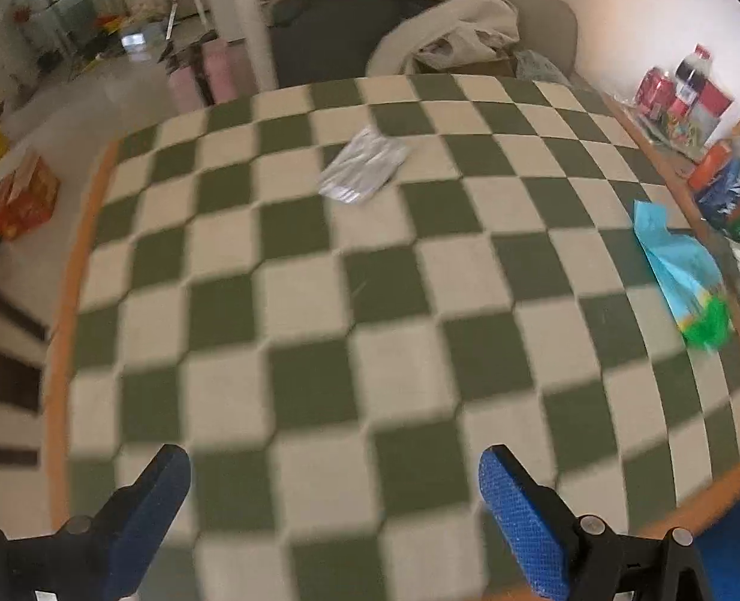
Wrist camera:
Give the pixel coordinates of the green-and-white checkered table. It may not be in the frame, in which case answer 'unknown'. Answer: 305,355
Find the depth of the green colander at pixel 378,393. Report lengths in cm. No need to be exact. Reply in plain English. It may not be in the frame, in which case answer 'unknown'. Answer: unknown
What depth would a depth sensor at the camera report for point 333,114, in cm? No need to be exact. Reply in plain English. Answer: I'd estimate 47 cm.
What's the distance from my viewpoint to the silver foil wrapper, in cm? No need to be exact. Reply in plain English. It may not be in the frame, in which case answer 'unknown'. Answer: The depth is 41 cm.
